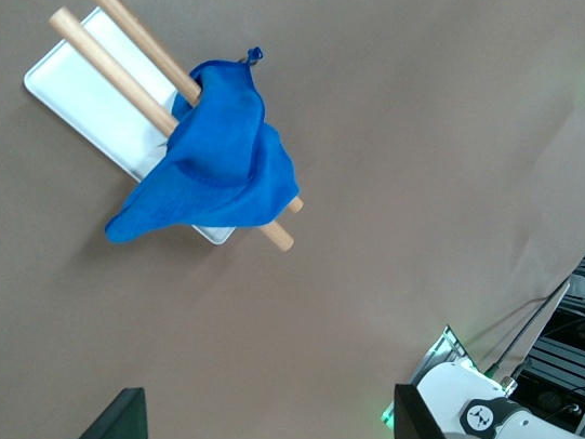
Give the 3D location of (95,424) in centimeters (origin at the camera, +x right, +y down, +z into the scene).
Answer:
(-5.8, 6.0, 12.1)

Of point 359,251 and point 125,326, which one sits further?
point 359,251

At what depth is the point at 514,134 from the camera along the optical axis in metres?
0.733

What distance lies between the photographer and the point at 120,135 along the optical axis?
1.364 ft

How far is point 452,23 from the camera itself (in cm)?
62.7

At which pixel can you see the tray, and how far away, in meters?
(74, 91), 0.392 meters

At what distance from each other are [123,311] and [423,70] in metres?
0.510

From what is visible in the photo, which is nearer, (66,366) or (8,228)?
(8,228)

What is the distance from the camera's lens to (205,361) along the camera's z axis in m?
0.488

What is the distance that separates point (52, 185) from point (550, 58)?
829 millimetres

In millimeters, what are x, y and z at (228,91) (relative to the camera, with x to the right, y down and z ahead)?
(-52, -105, 348)

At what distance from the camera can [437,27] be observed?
613 millimetres

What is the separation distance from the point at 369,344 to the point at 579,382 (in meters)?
1.241

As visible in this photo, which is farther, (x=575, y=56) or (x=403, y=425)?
(x=575, y=56)

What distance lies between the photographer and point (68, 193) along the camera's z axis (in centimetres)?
39.9

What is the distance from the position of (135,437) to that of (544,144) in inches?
33.93

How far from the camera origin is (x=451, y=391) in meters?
0.659

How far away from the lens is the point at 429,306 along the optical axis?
2.217 feet
